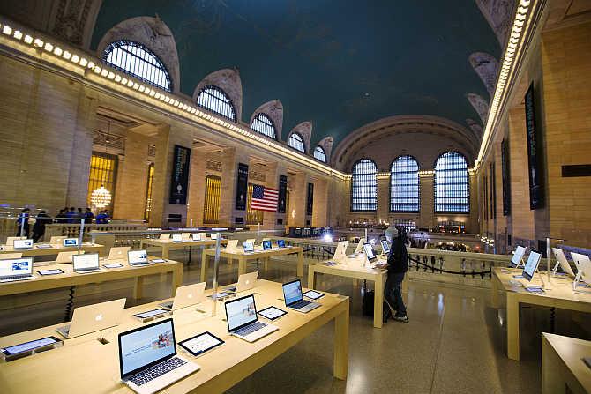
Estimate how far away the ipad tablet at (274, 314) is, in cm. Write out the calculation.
Endpoints: (257, 312), (287, 313)
True size ≈ 29.7 cm
Size in the image = √((287 − 257)² + (313 − 312)²) = 30 px
Focal length ≈ 280 px
Depth = focal length × true size / size in the image = 280 × 29.7 / 30 = 277.2 cm
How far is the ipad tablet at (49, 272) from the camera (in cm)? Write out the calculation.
Endpoints: (38, 273), (63, 271)
True size ≈ 37.4 cm
Size in the image = √((63 − 38)² + (273 − 271)²) = 25 px
Depth = focal length × true size / size in the image = 280 × 37.4 / 25 = 418.9 cm
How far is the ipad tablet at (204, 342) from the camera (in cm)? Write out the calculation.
Endpoints: (178, 344), (224, 342)
True size ≈ 34.7 cm
Size in the image = √((224 − 178)² + (344 − 342)²) = 46 px
Depth = focal length × true size / size in the image = 280 × 34.7 / 46 = 211.2 cm
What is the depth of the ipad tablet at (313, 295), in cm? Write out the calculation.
Endpoints: (303, 292), (323, 296)
True size ≈ 24.8 cm
Size in the image = √((323 − 303)² + (296 − 292)²) = 20 px
Depth = focal length × true size / size in the image = 280 × 24.8 / 20 = 347.2 cm
